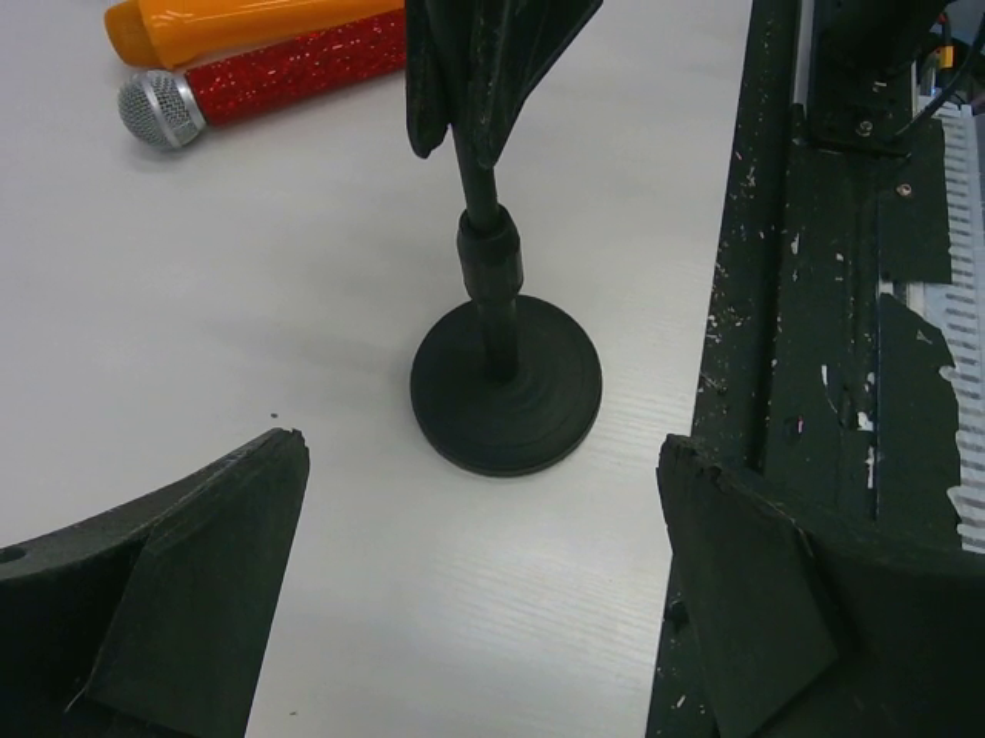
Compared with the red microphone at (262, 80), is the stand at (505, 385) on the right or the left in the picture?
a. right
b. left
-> a. right
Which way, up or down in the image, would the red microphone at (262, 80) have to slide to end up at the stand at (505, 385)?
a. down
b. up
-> a. down
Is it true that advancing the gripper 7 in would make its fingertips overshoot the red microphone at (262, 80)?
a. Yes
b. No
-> b. No
